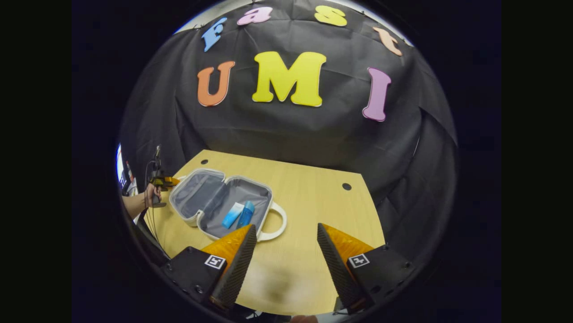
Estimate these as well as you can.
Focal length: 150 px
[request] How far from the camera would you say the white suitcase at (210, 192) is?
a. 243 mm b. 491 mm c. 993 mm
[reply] b
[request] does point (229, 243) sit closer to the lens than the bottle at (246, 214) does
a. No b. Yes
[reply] b
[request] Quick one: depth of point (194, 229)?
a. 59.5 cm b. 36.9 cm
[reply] b
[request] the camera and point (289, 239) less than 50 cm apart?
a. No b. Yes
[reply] b
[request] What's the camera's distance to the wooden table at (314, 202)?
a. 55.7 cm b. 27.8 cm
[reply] a
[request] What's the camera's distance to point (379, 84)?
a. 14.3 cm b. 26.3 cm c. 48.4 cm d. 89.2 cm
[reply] c
